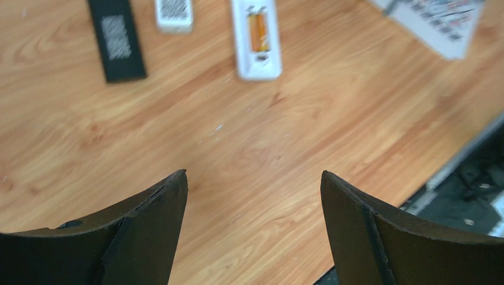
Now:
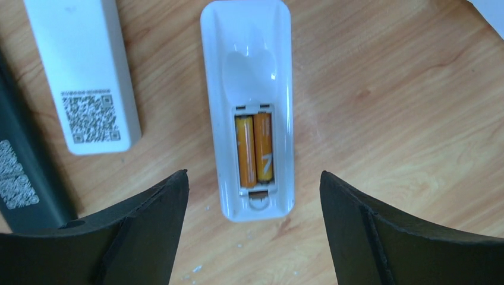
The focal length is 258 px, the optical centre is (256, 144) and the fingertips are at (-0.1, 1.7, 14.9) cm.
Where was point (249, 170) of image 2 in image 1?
[256, 42]
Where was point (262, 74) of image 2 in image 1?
out of view
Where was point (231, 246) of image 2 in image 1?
[242, 110]
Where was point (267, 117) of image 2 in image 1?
[265, 16]
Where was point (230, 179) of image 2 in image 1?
[245, 47]
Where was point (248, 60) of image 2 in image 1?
out of view
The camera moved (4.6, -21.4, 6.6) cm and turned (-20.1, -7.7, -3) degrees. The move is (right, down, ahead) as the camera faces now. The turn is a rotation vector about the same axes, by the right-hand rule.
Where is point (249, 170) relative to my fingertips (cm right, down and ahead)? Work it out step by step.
In image 1: (256, 42)
Lens distortion: small
With the camera's turn undone = (256, 42) rotated by (20.1, 7.7, 3) degrees = (305, -87)
Shift in y = -87 - 170 = -257 px
Pixels from centre = -87 - 144 = -231 px
Depth = (focal length * move down - pixels from centre * move ahead) / shift = (258 * (-21.4) - (-231) * 6.6) / (-257) = (-5521.2 - (-1524.6)) / (-257) = -3996.6 / (-257) = 15.6 cm
Right of the camera = (x - centre x) * depth / focal length = (249 - 256) * 15.6 / 258 = -0.4 cm
Down from the camera = (y - centre y) * depth / focal length = (170 - 144) * 15.6 / 258 = 1.6 cm
From the fingertips = (right, down, depth) - fingertips = (-0.4, 1.6, 15.6) - (-0.1, 1.7, 14.9) = (-0.3, -0.1, 0.7) cm
Would the fingertips close on that exact spot? maybe
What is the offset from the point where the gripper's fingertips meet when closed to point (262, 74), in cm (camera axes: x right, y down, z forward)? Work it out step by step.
In image 1: out of view, so can't triangulate
Depth ~ 13.9 cm
Right of the camera = (x - centre x) * depth / focal length = (262 - 256) * 13.9 / 258 = 0.3 cm
Down from the camera = (y - centre y) * depth / focal length = (74 - 144) * 13.9 / 258 = -3.8 cm
From the fingertips = (right, down, depth) - fingertips = (0.3, -3.8, 13.9) - (-0.1, 1.7, 14.9) = (0.4, -5.5, -1.0) cm
Would the fingertips close on that exact spot? no
